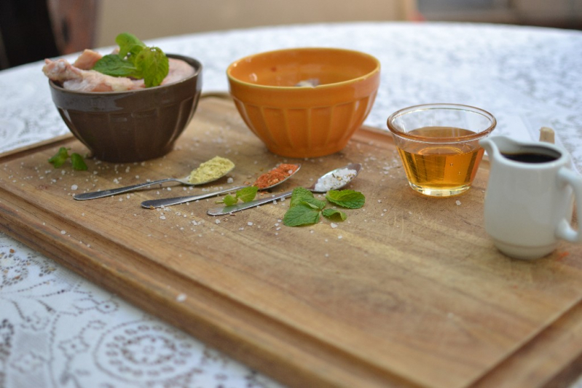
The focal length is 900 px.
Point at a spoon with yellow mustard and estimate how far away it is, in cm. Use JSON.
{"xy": [191, 180], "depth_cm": 72.8}
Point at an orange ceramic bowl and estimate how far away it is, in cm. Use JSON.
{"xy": [305, 105], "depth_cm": 73.3}
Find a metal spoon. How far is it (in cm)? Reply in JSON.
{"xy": [142, 185], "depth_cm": 72.5}
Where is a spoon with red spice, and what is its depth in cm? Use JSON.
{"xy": [259, 183], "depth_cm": 71.5}
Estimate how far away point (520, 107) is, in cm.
87.4
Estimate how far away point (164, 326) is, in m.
0.58
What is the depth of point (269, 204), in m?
0.69
